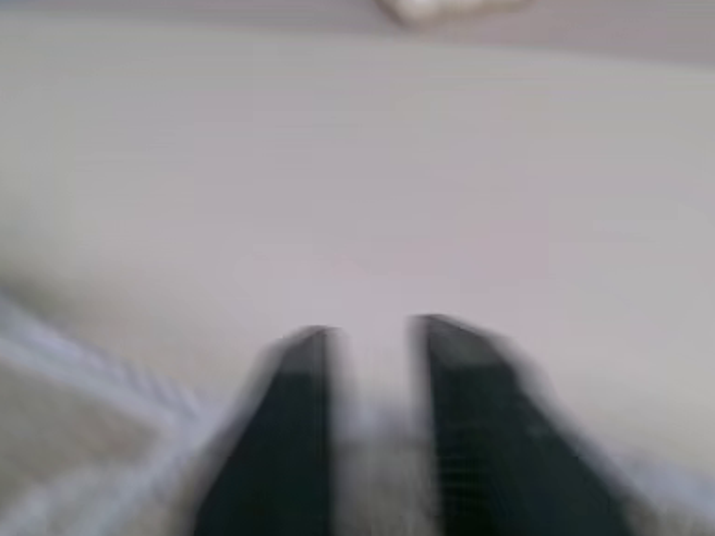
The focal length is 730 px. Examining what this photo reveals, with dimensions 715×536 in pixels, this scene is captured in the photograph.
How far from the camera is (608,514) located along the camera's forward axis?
0.218ft

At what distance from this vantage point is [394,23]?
466 mm

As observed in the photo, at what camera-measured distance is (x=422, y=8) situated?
46.1 cm

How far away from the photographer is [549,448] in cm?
7.2
